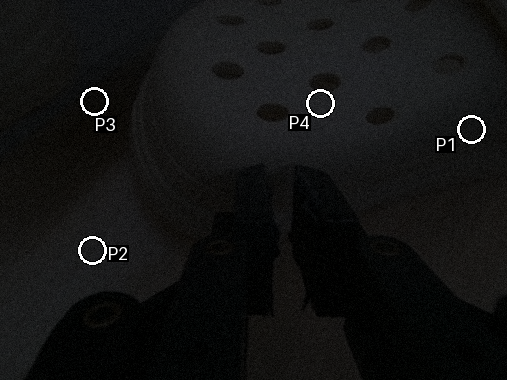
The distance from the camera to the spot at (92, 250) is 0.14 metres.
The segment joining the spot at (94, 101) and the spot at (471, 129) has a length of 0.16 metres.
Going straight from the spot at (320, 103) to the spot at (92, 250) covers 0.10 metres.
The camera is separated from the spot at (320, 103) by 0.11 metres.
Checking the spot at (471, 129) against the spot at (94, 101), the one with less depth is the spot at (471, 129).
